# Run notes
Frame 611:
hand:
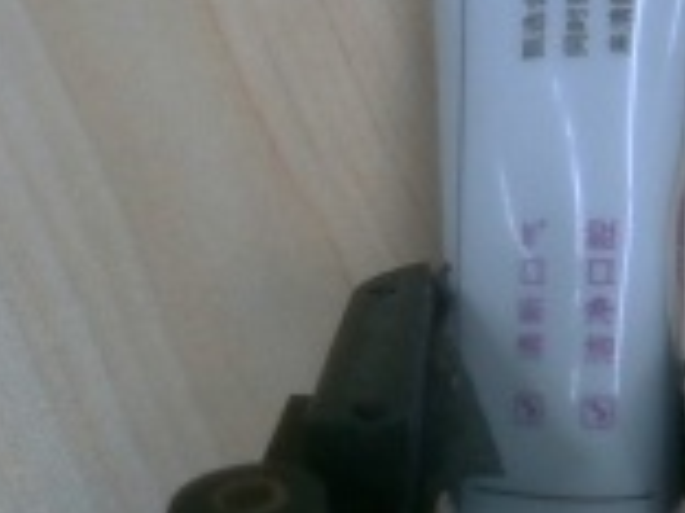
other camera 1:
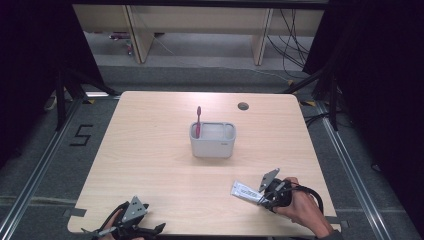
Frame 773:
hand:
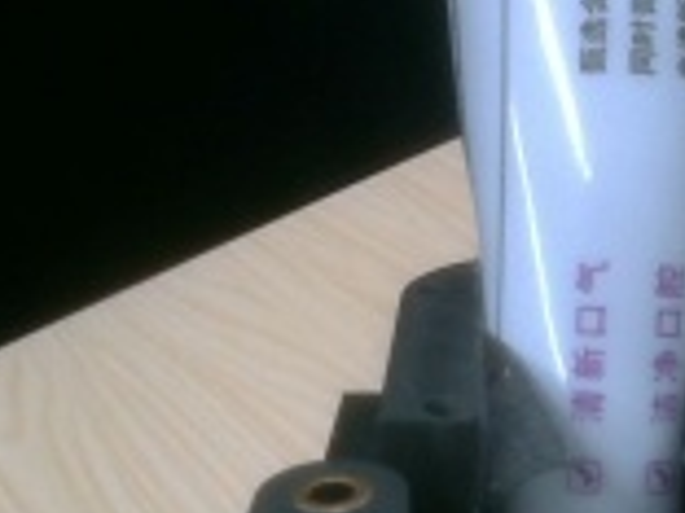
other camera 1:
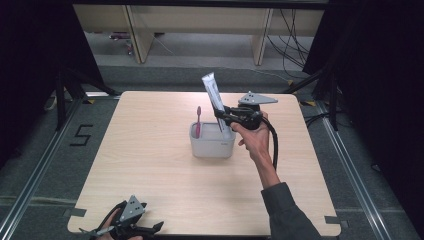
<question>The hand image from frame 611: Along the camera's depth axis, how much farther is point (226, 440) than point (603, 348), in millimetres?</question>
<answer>47</answer>
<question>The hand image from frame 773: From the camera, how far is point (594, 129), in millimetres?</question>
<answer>78</answer>
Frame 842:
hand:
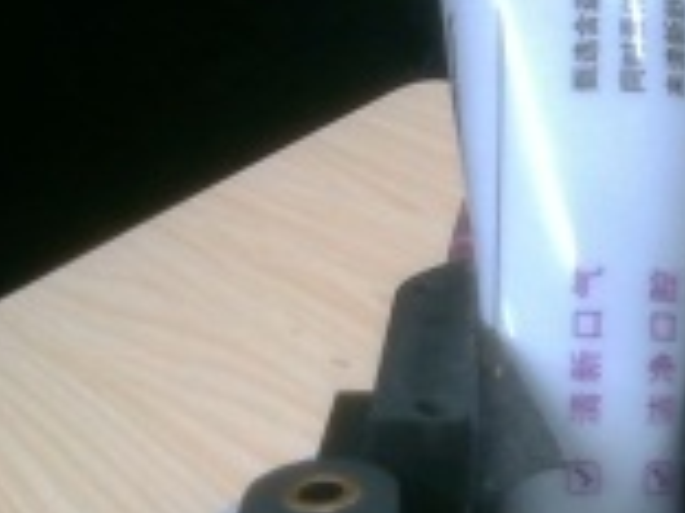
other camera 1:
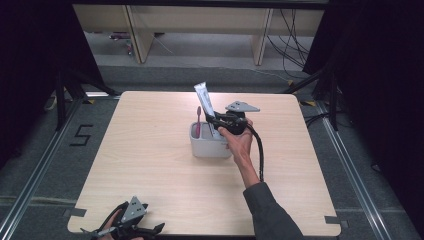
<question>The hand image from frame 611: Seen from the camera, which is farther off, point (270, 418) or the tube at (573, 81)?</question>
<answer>point (270, 418)</answer>
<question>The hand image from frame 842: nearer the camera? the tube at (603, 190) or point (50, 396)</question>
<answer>tube at (603, 190)</answer>
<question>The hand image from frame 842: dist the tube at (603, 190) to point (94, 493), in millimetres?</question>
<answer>304</answer>
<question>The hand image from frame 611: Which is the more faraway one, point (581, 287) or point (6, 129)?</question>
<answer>point (6, 129)</answer>
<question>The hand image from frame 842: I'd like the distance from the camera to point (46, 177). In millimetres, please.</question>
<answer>528</answer>
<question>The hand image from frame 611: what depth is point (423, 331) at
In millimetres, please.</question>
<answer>83</answer>
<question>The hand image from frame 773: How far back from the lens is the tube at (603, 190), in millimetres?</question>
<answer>78</answer>
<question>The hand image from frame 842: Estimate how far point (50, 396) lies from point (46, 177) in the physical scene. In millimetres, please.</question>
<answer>161</answer>
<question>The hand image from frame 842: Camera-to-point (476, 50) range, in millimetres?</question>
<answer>84</answer>
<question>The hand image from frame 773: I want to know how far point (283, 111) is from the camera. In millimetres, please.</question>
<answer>617</answer>
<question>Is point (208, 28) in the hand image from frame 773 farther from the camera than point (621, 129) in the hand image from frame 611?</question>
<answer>Yes.</answer>
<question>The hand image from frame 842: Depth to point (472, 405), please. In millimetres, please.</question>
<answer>75</answer>
